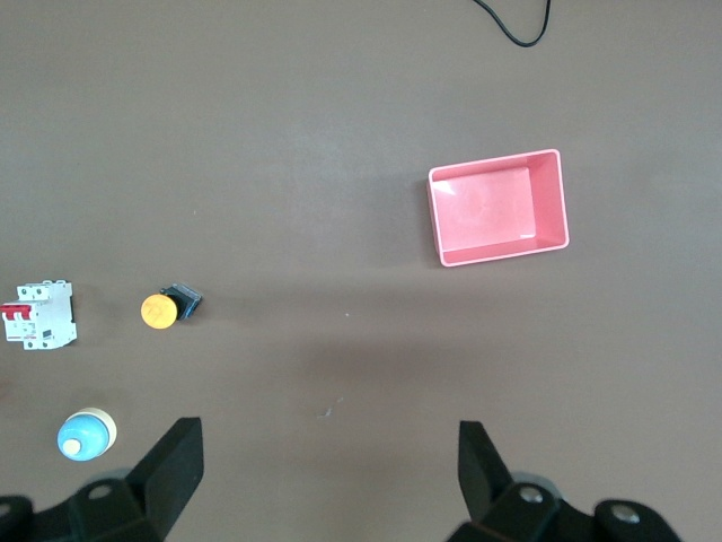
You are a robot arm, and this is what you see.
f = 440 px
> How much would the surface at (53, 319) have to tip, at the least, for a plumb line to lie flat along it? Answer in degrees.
1 degree
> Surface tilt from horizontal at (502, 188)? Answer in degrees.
1 degree
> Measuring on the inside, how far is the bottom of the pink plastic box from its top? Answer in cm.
6 cm
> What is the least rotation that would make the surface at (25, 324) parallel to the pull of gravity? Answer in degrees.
86 degrees
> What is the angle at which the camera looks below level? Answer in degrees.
83 degrees
